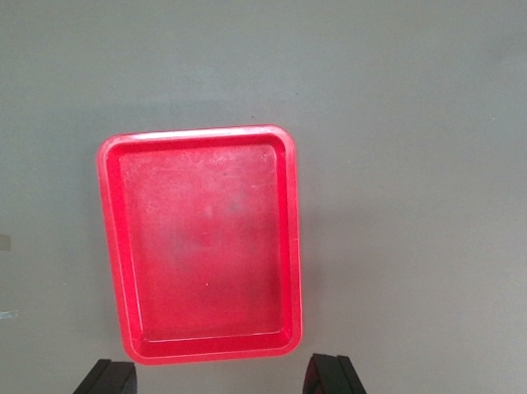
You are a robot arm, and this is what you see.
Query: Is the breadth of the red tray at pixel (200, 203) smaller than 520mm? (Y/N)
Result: Y
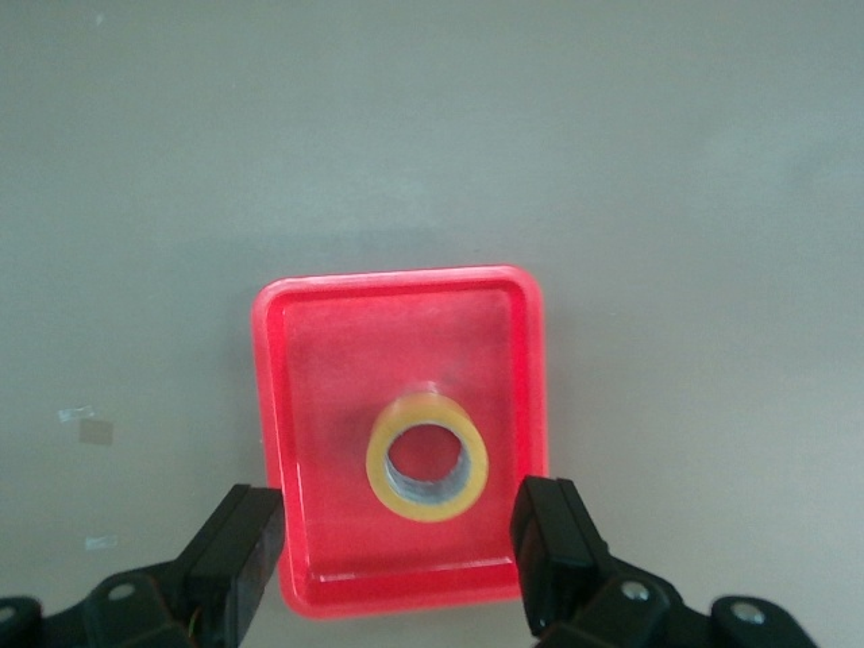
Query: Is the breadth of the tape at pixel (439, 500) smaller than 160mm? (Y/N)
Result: Y
